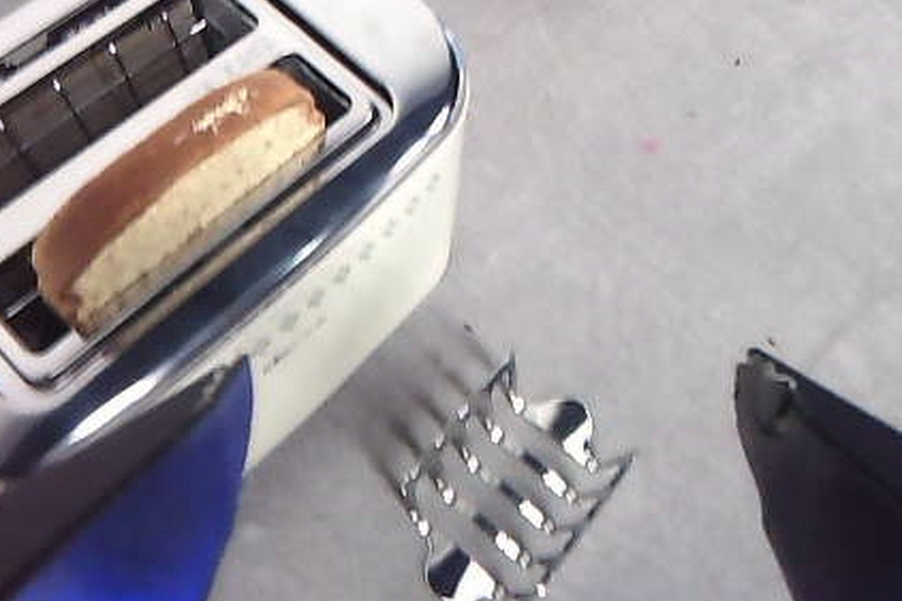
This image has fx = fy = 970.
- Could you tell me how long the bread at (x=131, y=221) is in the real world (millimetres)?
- approx. 102 mm
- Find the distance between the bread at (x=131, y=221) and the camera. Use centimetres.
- approx. 28.8 cm
